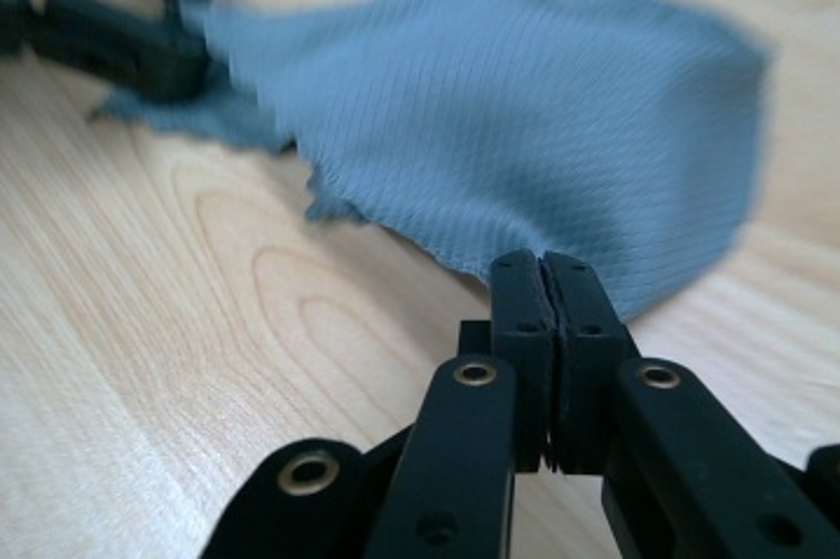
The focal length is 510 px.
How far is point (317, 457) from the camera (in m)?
0.060
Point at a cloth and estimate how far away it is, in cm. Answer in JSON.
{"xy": [527, 150], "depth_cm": 13.4}
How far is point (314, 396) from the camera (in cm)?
12.2
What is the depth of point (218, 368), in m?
0.125
